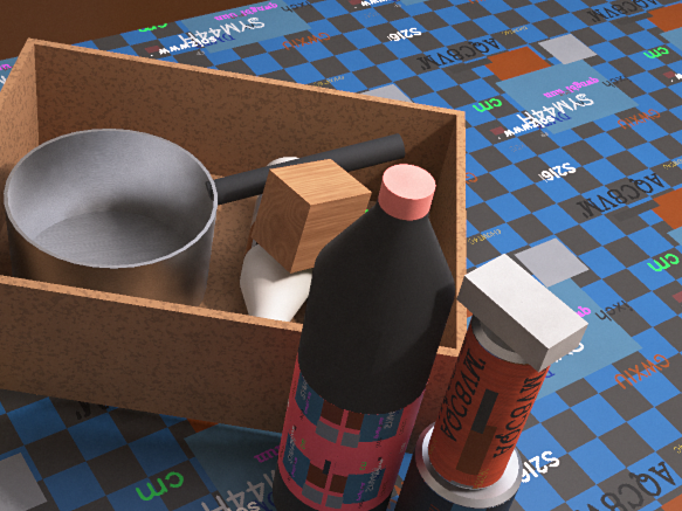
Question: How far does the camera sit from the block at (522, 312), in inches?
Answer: roughly 24.9 inches

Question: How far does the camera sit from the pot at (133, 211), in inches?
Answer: roughly 40.0 inches

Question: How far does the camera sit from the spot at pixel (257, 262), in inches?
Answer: roughly 36.4 inches

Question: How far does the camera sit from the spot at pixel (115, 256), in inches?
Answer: roughly 38.4 inches

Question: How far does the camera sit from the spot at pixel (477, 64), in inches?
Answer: roughly 50.9 inches

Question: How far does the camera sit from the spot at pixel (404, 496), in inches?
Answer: roughly 30.3 inches

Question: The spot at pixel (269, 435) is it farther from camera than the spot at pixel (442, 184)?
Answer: no

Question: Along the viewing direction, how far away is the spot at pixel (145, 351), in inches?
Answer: roughly 32.2 inches

